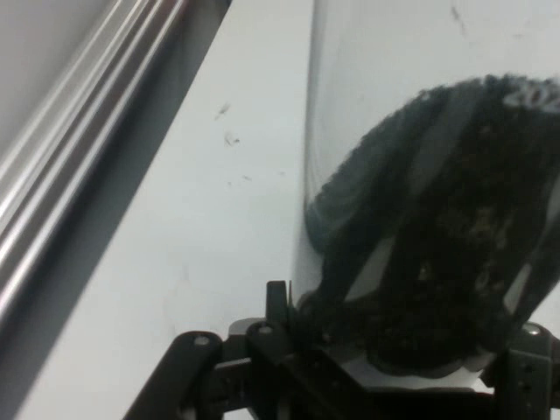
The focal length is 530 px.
1. How far away from the viewer does the surface at (56, 136) sit?
The depth is 0.509 meters.
2. Depth of the surface at (200, 299) from the viewer?
0.334 meters.
3. Between the surface at (298, 17) and the surface at (167, 45), which is nearer the lens?
The surface at (298, 17) is nearer the lens.
4. depth of the surface at (545, 312)
Roughly 0.291 meters.
5. Camera-to-surface at (113, 87) range?
It's 0.582 meters away.
6. What's the distance from my viewpoint to the surface at (81, 136)?
Roughly 0.534 meters from the viewpoint.
7. In the actual world, the surface at (167, 45) is how far from the surface at (81, 136)?
~0.205 meters
